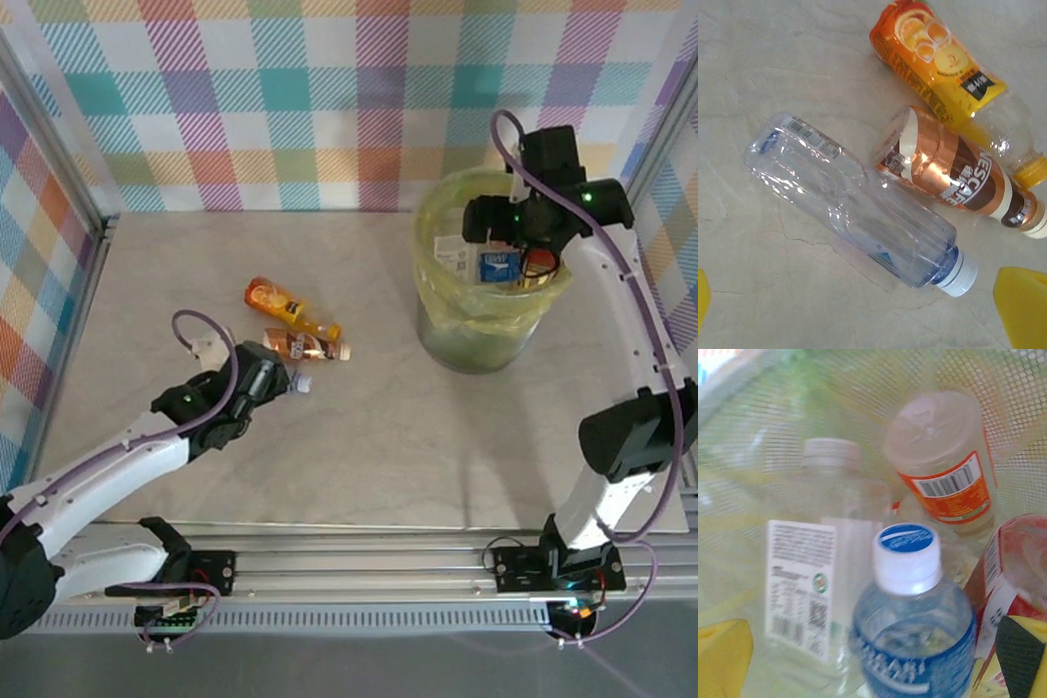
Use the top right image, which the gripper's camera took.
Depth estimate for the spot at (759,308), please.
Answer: ~19.5 centimeters
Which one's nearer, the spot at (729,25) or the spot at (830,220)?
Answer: the spot at (830,220)
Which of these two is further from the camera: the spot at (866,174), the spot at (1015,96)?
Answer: the spot at (1015,96)
